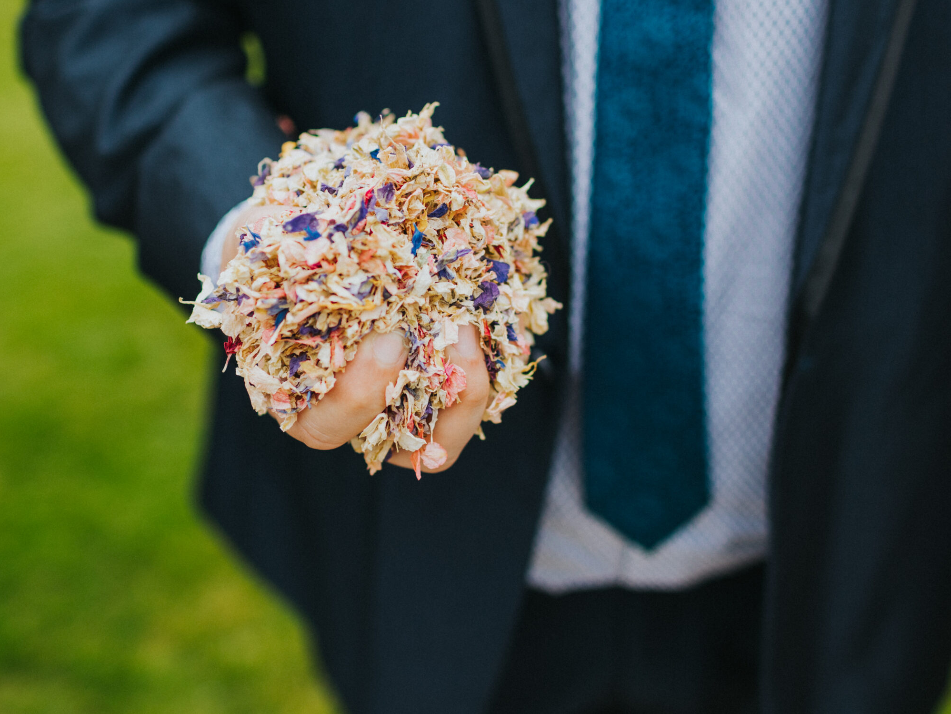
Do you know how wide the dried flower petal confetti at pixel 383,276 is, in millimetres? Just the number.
140
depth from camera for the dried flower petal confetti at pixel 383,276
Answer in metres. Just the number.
0.465
